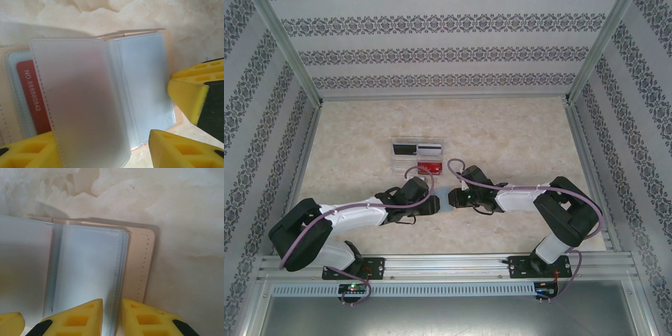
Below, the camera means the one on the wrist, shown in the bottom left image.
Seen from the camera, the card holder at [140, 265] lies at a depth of 8.7 cm.
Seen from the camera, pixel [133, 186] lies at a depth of 9.4 cm.
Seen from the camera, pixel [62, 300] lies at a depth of 11.6 cm.
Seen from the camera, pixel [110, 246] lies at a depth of 9.3 cm.
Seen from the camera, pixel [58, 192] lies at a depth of 13.5 cm.
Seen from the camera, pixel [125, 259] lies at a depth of 9.0 cm.
